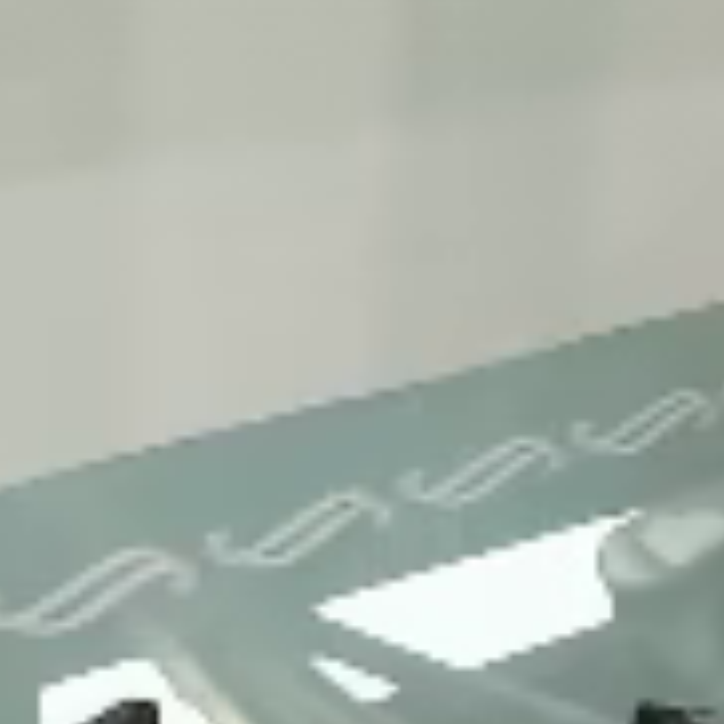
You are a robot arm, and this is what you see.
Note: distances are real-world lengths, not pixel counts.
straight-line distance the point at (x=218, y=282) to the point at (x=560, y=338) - 6.6 cm
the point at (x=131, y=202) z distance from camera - 24.3 cm
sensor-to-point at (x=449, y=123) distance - 27.0 cm
